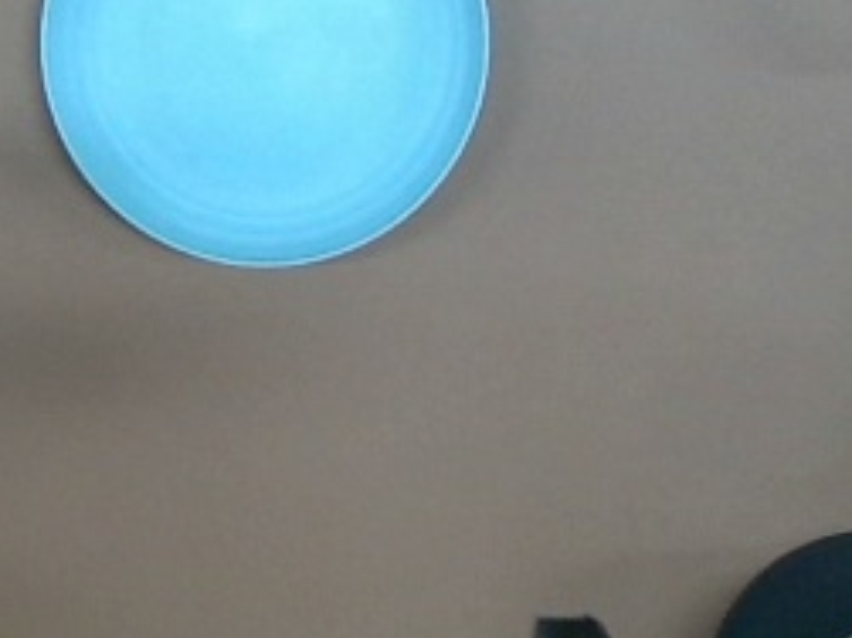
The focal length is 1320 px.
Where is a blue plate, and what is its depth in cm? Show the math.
Location: (266, 11)
Edge pixels: (42, 44), (487, 44)
Apparent size = 487 - 42 = 445 px
Physical size ≈ 20.0 cm
Depth = focal length · physical size / apparent size = 1320 · 20.0 / 445 = 59.3 cm
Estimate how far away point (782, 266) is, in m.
0.609
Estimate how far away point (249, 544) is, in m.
0.636
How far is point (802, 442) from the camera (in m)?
0.621
